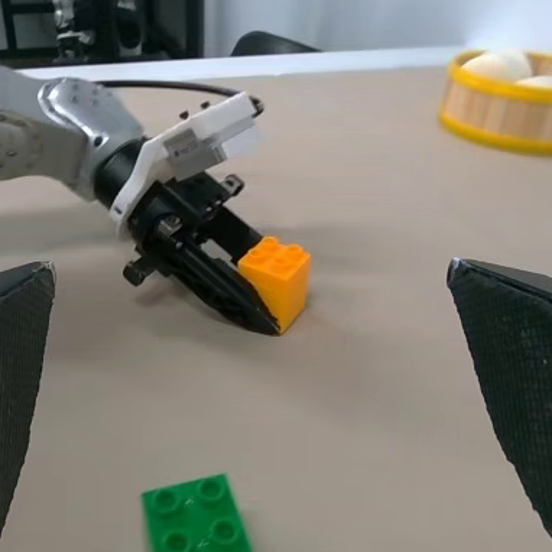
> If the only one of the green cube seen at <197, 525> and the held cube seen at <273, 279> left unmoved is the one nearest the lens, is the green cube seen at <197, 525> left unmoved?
yes
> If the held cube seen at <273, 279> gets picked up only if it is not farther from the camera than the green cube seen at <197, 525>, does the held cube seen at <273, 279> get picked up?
no
